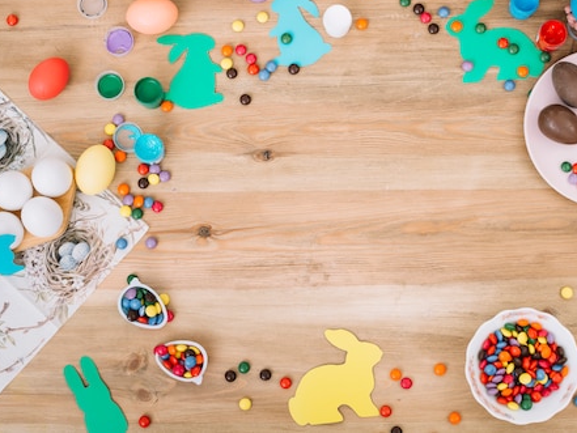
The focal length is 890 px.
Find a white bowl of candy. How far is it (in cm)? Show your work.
Pixel: (522, 365)
Opposite edges: (484, 323), (560, 410)
Size in pixels = sqrt((560 - 484)^2 + (410 - 323)^2) = 116 px
Real size: about 12.0 cm
Distance from the camera = focal length * real size / size in pixels = 890 * 12.0 / 116 = 92.1 cm
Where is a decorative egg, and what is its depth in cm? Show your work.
Pixel: (152, 15)
Opposite edges: (124, 17), (178, 12)
Size in pixels = sqrt((178 - 124)^2 + (17 - 12)^2) = 54 px
Real size: about 6.0 cm
Distance from the camera = focal length * real size / size in pixels = 890 * 6.0 / 54 = 98.9 cm
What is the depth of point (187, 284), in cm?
97.1
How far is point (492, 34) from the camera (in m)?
1.02
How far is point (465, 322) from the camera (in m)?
0.97
